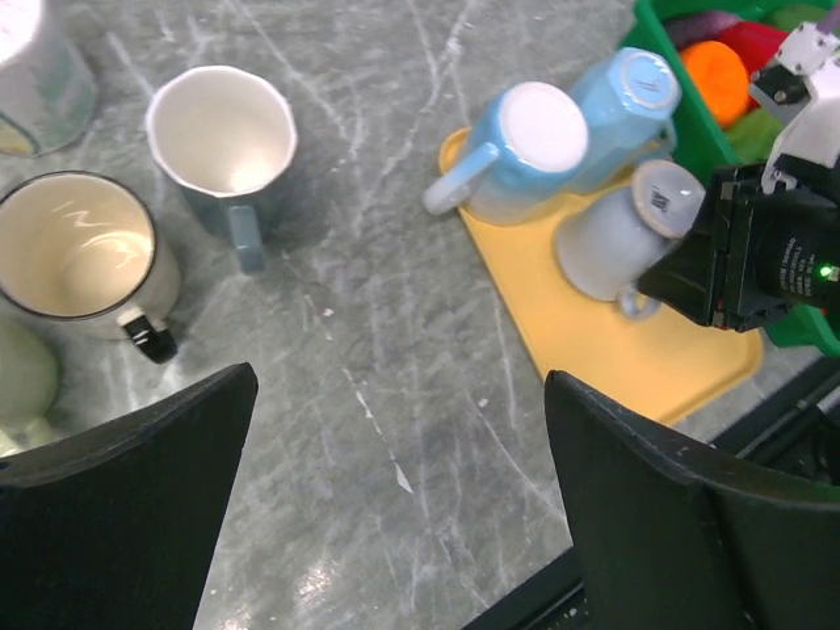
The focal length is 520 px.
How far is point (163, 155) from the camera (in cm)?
28.5
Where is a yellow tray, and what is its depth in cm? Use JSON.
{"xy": [663, 364], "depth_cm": 45.7}
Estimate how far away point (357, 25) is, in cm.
45.9
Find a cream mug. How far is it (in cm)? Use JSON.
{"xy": [88, 265], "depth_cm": 35.8}
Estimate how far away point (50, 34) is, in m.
0.314
